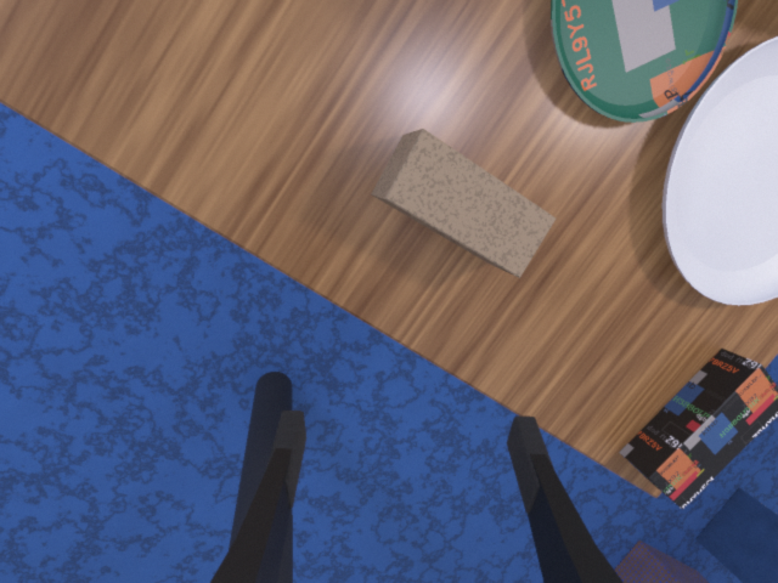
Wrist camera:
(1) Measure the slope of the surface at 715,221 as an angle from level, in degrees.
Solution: 0
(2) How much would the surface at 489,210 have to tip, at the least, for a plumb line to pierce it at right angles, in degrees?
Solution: 0
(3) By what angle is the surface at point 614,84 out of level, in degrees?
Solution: 0
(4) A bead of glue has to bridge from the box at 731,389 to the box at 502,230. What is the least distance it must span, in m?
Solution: 0.219
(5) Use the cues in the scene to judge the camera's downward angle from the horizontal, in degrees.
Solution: 70
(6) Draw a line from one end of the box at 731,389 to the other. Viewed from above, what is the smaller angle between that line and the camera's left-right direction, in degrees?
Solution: 46
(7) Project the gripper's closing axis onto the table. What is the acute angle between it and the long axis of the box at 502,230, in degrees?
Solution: 28
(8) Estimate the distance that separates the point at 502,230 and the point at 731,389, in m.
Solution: 0.255
